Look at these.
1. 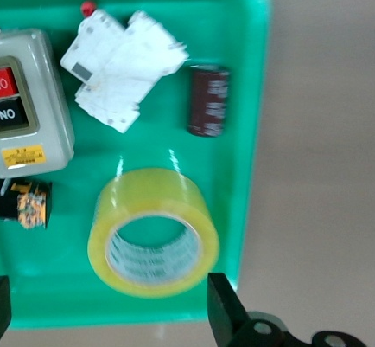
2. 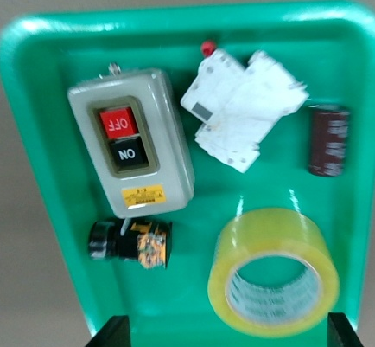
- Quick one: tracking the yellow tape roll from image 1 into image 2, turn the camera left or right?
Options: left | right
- right
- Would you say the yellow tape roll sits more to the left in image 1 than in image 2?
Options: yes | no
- yes
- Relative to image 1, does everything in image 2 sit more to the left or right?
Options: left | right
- right
